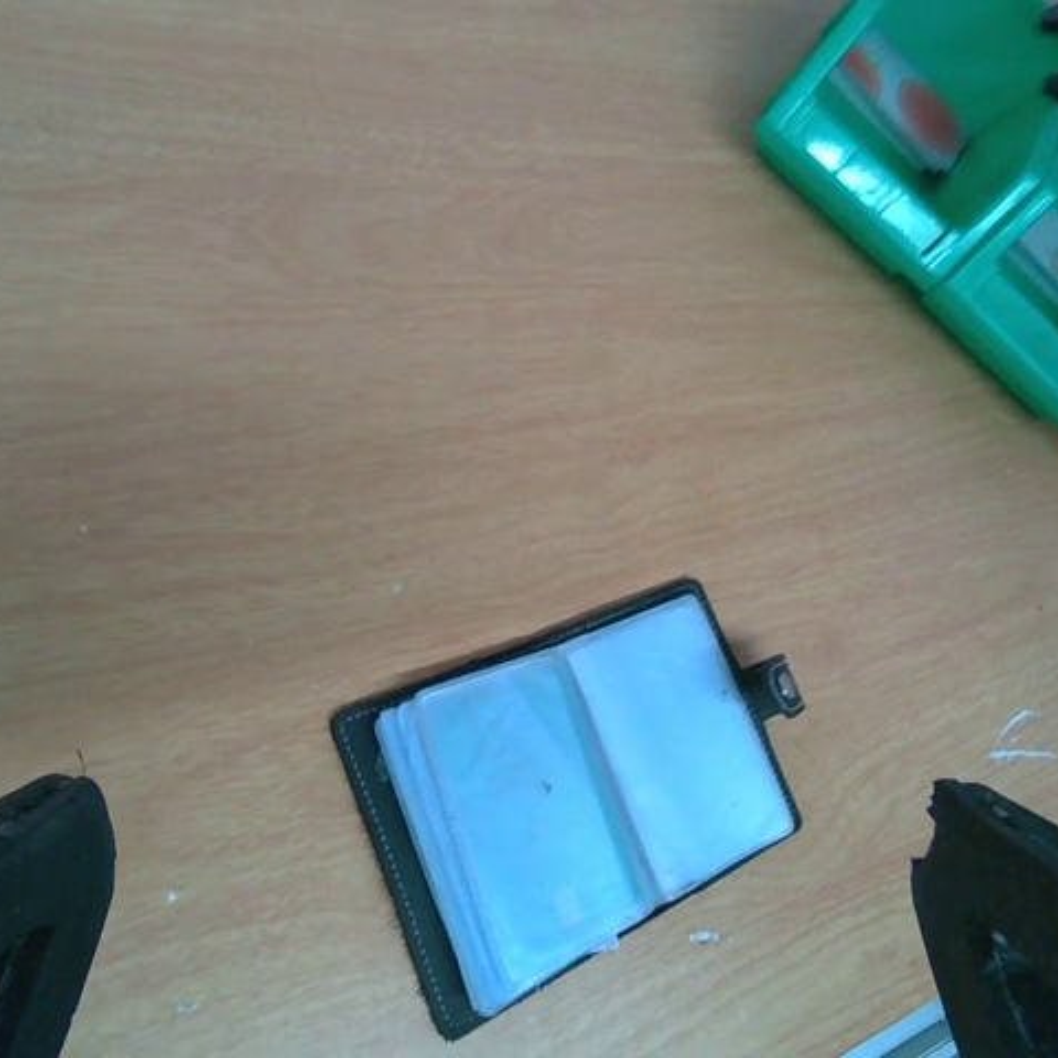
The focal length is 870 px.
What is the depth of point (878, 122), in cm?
48.7
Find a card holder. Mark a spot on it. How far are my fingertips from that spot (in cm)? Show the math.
Where the fingertips would meet: at (512, 828), depth ≈ 9.5 cm
Card holder: at (545, 710), depth ≈ 29.2 cm
Forward = object depth - fingertip depth = 29.2 - 9.5 = 19.7 cm
Right of the fingertips ≈ 1.2 cm
Down from the fingertips ≈ 3.0 cm
Total distance = √(forward² + right² + down²) = √(19.7² + 1.2² + 3.0²) = 20.0 cm
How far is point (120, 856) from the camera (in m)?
0.238
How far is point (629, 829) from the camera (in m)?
0.291
